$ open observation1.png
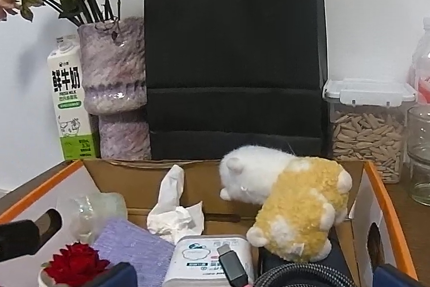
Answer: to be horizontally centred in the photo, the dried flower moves right.
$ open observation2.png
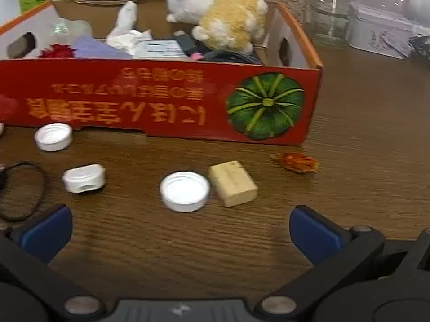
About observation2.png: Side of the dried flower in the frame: right.
